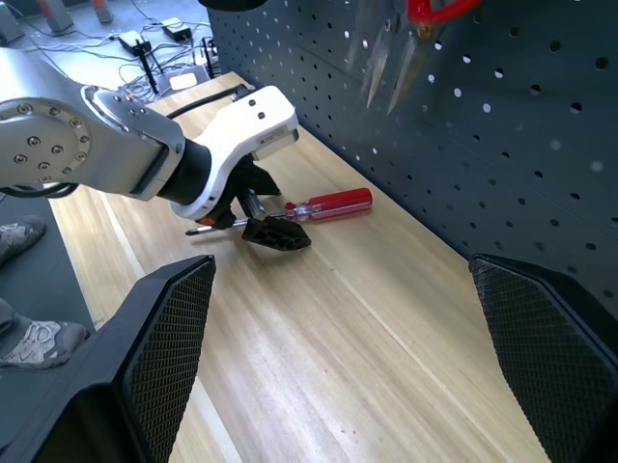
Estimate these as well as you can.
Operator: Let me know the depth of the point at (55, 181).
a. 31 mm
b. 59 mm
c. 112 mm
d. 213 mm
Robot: d.
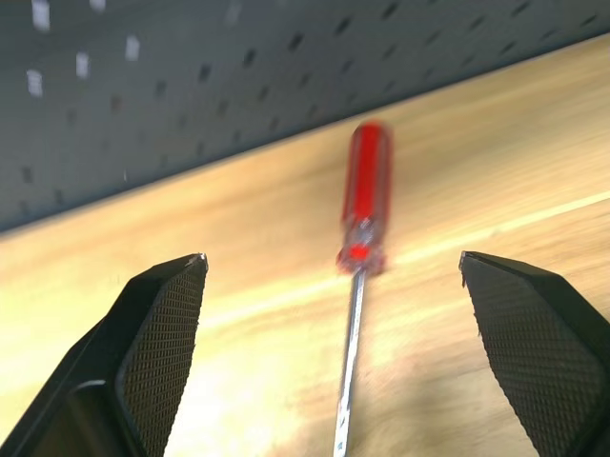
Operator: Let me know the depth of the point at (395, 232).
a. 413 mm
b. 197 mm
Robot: b.
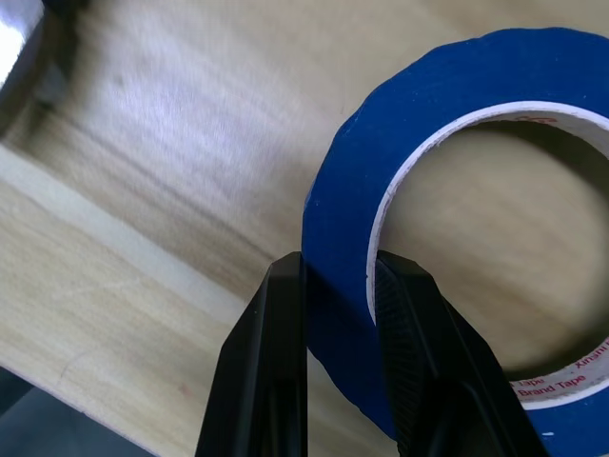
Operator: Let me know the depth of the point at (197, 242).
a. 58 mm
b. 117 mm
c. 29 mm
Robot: b.
